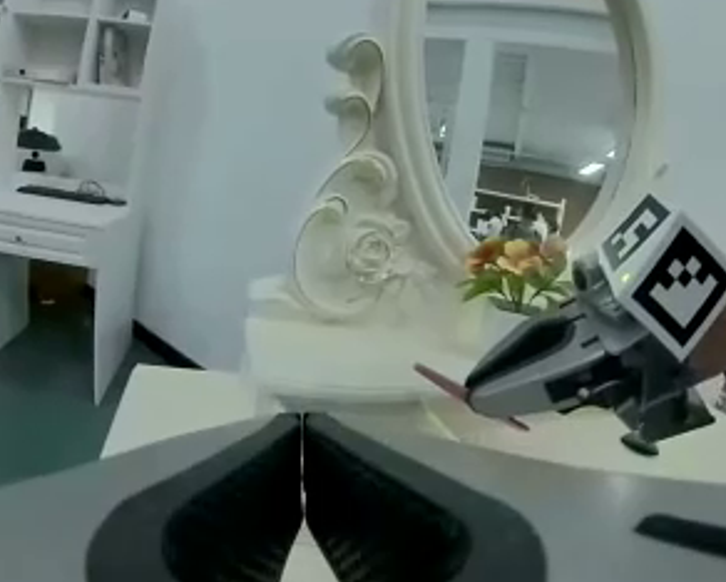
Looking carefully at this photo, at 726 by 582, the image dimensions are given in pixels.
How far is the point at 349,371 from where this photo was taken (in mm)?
343

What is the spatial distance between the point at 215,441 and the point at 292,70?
1416 mm

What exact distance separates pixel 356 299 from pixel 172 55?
1.646m

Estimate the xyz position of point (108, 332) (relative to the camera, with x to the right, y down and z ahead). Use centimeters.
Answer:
(-102.7, 19.8, 132.8)

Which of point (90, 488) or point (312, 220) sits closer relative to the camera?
point (90, 488)

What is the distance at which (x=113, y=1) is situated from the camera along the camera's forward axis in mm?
1105

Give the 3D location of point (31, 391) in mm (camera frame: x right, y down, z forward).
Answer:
(-1273, 451, 1133)

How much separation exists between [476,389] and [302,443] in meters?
0.208

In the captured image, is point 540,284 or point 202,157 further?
point 202,157

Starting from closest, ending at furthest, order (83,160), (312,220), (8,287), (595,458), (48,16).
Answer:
(312,220)
(595,458)
(48,16)
(8,287)
(83,160)

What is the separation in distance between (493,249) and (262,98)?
1.210m

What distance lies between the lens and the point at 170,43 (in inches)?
52.28

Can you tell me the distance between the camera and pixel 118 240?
1.274 meters

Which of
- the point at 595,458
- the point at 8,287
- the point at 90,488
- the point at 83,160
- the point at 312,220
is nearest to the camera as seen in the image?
the point at 90,488

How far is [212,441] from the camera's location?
90mm

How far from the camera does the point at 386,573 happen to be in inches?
3.20

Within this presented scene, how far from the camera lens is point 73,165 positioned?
171.4 cm

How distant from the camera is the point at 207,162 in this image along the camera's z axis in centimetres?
139.4

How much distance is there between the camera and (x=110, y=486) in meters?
0.065

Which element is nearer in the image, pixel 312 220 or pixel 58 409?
pixel 312 220

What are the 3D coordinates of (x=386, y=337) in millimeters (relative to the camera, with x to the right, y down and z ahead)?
(28, 54, 444)

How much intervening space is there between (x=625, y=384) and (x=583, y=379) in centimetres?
3.4

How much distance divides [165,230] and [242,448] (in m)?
1.712
